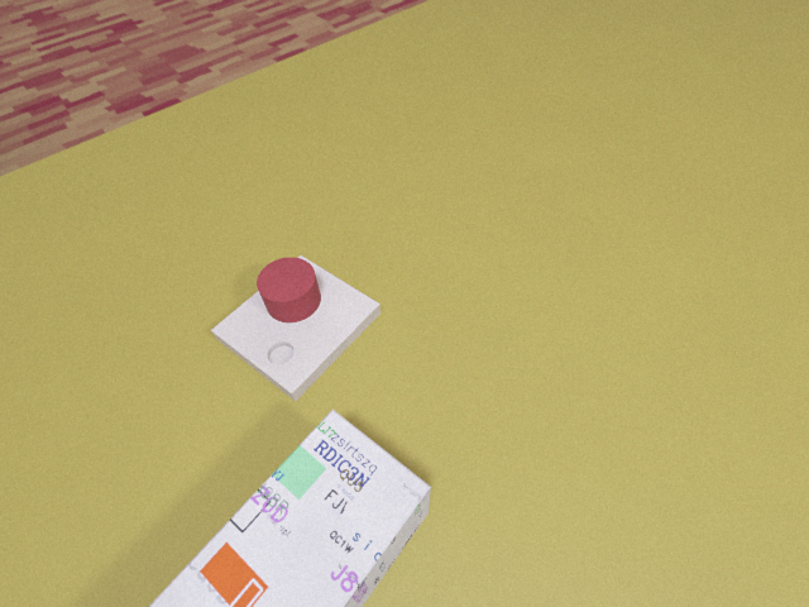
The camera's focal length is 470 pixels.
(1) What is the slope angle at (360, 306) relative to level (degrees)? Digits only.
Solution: 0
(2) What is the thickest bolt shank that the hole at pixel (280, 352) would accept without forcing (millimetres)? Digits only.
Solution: 14
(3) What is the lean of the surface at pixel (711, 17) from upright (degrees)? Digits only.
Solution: 90
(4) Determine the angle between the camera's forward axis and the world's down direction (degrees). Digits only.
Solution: 37
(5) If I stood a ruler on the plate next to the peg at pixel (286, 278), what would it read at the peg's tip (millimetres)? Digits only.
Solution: 19
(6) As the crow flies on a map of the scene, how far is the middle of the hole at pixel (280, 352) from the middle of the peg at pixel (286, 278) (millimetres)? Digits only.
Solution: 34
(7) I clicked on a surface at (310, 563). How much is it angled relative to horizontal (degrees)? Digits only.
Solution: 0
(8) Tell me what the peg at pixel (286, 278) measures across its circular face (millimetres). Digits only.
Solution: 30
